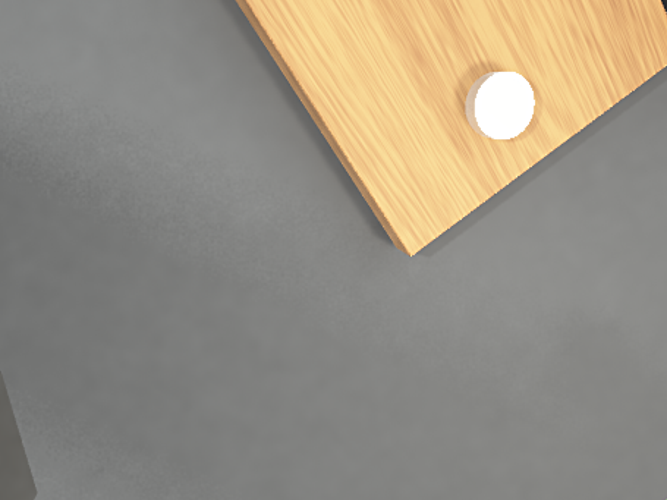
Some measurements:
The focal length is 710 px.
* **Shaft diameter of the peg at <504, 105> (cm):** 3.0
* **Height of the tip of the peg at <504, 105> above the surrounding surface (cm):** 1.0
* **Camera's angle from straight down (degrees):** 19
